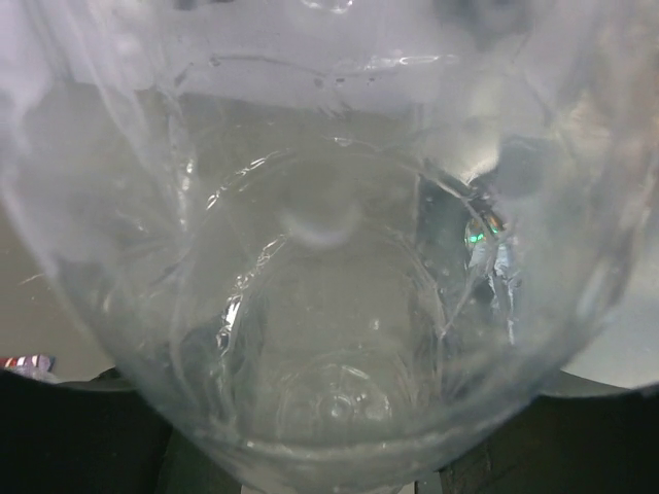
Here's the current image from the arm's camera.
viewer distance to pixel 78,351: 47.4 cm.
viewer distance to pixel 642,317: 51.3 cm.
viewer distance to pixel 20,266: 53.4 cm.
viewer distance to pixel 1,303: 50.2 cm.
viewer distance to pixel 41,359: 45.8 cm.
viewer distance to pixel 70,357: 46.8 cm.
